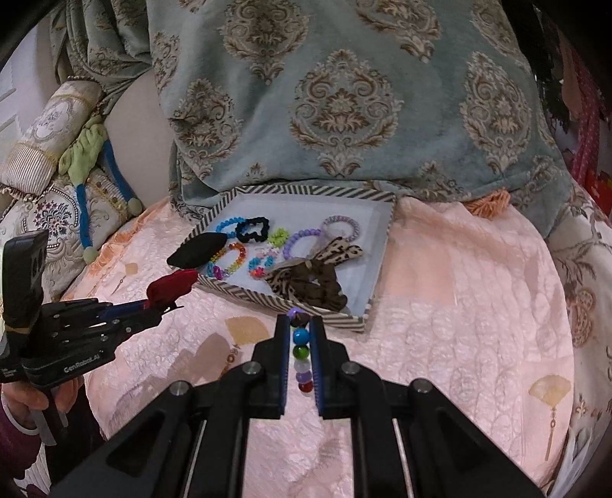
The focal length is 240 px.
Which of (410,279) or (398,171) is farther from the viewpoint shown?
(398,171)

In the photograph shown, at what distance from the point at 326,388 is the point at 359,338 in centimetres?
17.5

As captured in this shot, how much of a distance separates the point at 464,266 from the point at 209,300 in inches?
14.13

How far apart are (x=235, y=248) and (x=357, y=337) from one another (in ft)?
0.812

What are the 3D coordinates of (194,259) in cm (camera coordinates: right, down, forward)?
(-15.9, -0.3, 34.5)

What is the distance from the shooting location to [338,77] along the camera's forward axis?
0.328m

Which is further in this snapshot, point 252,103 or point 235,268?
point 252,103

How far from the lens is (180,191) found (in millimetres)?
565

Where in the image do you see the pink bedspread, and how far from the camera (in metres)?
[459,307], 0.218 metres

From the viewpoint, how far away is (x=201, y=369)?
239 millimetres

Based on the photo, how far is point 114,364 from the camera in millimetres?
254

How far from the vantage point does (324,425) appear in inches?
6.71

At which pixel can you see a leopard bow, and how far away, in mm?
(314, 276), 284 mm

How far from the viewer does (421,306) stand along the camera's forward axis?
234 mm

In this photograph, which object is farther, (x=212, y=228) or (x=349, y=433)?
(x=212, y=228)

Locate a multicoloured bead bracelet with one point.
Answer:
(301,351)

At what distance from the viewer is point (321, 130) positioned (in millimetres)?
376

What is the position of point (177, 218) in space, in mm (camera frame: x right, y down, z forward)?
(-319, -115, 566)

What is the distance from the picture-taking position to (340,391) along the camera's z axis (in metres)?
0.070

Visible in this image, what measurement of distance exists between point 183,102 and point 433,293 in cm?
56.5
